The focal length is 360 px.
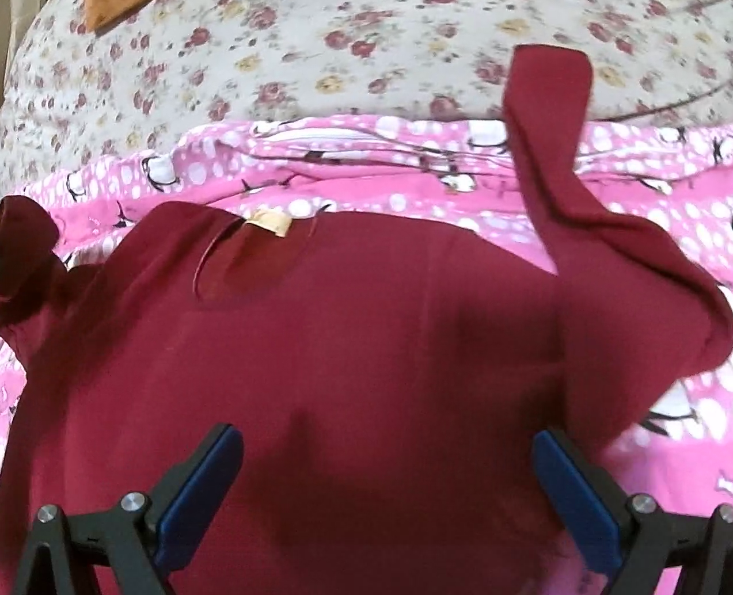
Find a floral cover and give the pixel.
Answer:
(401, 19)

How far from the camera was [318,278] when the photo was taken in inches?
8.29

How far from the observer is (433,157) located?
0.266 m

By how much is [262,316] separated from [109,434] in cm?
12.4

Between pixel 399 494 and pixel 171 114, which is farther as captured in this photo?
pixel 171 114

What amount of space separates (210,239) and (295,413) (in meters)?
0.182

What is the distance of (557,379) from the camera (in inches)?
5.03

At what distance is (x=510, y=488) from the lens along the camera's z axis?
10.5cm

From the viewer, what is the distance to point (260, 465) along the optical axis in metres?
0.135

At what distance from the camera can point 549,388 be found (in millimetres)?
127

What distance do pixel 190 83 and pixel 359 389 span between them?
1.208ft

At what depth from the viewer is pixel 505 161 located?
258mm

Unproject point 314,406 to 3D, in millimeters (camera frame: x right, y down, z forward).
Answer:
(-24, 49, 152)

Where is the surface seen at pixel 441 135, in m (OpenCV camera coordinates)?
(0.059, -0.131, 0.258)

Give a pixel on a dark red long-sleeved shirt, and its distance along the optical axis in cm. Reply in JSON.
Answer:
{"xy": [353, 370], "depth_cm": 16.2}

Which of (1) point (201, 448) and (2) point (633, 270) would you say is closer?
(1) point (201, 448)

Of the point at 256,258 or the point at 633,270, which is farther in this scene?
the point at 256,258

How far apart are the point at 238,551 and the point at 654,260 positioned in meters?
0.256

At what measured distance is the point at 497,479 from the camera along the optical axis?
10.9 centimetres
